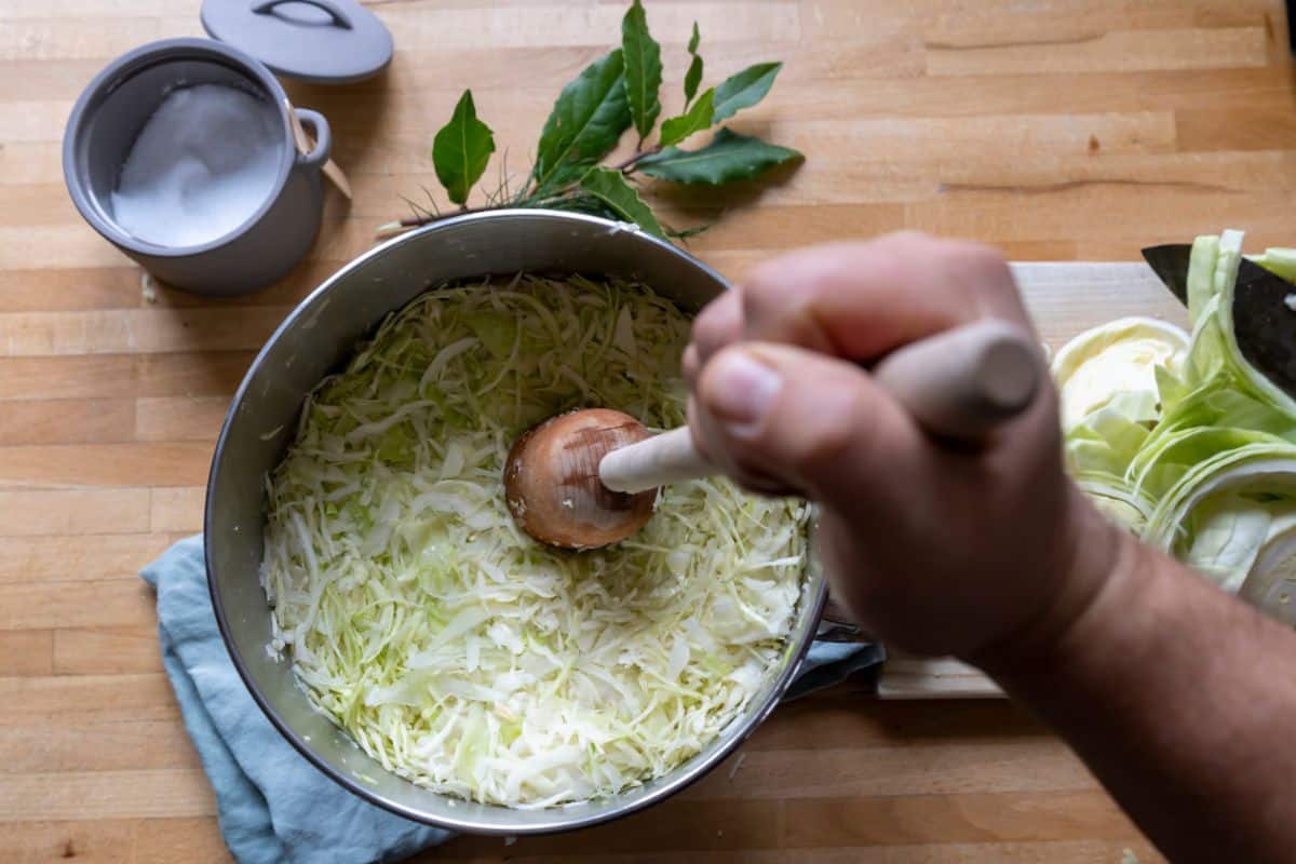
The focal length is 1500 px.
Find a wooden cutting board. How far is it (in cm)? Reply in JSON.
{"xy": [1056, 325], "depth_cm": 73.1}
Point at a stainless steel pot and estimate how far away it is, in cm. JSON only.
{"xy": [324, 355], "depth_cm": 67.6}
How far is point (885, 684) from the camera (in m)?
0.710
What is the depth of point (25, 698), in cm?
71.8
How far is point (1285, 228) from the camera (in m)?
0.763
